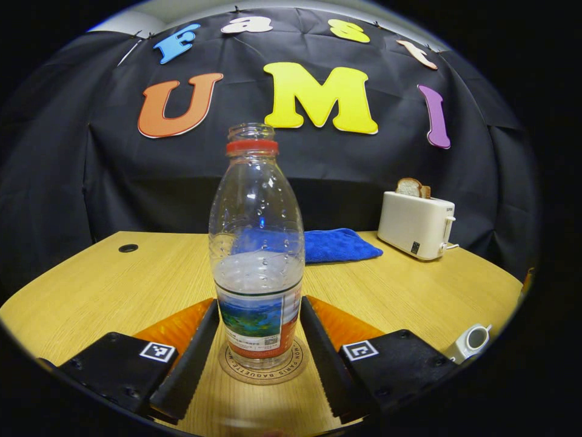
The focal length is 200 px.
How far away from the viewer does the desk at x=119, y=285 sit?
It's roughly 19.9 cm from the lens.
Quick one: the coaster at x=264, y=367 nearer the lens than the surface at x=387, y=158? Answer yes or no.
yes
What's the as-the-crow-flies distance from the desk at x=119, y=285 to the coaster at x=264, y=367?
Estimated: 26.6 cm.
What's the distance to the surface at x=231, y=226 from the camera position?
Roughly 9.6 cm from the viewpoint.
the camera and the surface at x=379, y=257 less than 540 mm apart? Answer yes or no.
yes
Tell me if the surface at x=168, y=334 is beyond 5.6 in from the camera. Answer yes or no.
no
